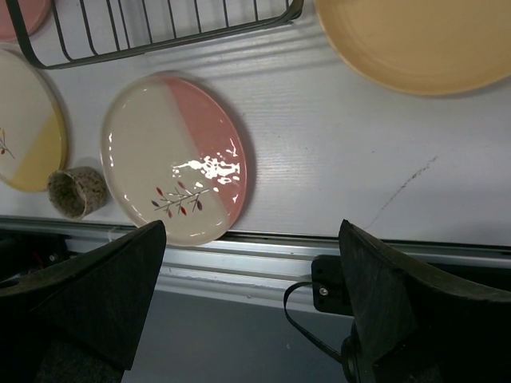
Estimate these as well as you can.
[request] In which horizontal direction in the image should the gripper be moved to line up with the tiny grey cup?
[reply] Left.
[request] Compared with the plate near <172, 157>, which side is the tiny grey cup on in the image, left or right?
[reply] Left.
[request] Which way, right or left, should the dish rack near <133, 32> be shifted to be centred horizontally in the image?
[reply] Right.
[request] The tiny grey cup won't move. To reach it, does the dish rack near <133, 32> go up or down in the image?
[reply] Down.
